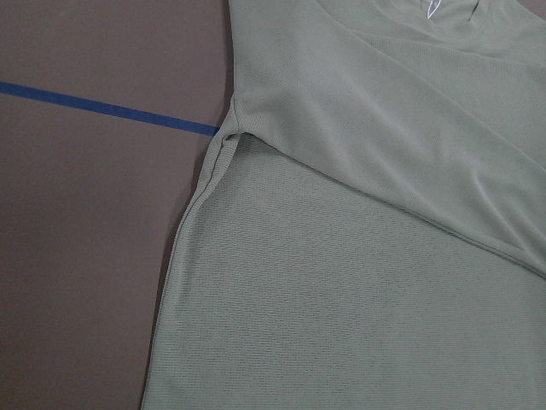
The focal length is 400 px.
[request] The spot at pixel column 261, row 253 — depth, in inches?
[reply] roughly 13.9 inches
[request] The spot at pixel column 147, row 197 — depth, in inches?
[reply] roughly 13.3 inches
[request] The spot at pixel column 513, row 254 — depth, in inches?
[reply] roughly 17.1 inches
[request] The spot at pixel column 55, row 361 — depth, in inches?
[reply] roughly 11.5 inches
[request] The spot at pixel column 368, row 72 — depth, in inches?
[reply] roughly 17.0 inches
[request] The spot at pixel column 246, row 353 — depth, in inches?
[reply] roughly 13.0 inches
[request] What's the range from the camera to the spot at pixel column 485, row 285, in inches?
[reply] roughly 16.4 inches
